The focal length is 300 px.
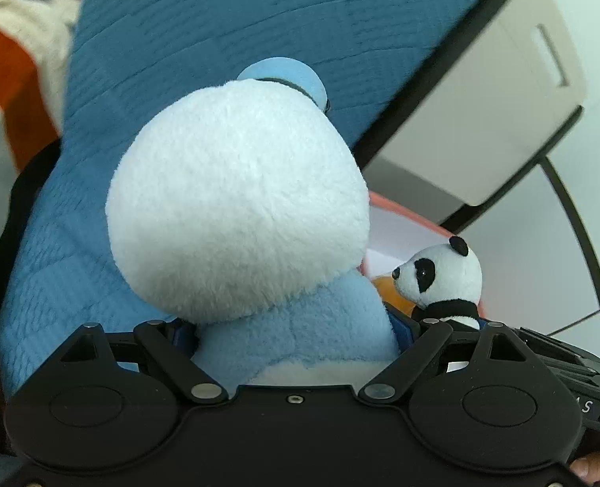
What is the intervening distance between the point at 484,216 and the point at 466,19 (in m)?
0.463

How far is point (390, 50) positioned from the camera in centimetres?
24.7

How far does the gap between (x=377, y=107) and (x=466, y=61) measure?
133mm

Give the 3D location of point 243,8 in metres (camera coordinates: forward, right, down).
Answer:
(0.200, -0.052, -0.219)

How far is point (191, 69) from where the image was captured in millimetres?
242

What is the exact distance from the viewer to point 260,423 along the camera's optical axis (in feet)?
0.162

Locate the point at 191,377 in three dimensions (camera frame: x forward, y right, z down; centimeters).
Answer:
(6.4, -2.7, 3.4)

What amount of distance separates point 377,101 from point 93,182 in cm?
36.5

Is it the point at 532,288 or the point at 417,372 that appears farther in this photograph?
the point at 532,288

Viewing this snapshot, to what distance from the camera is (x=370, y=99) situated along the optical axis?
0.981 feet

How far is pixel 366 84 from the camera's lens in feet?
0.926

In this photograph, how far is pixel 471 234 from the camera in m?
0.586

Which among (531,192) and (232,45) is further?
(531,192)

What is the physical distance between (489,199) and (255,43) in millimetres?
513

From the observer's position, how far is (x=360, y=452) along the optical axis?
42 millimetres

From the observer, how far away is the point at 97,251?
0.289 meters

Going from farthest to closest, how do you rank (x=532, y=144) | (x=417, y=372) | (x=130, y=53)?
(x=532, y=144) → (x=130, y=53) → (x=417, y=372)

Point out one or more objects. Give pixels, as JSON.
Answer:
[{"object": "panda", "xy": [442, 277]}]
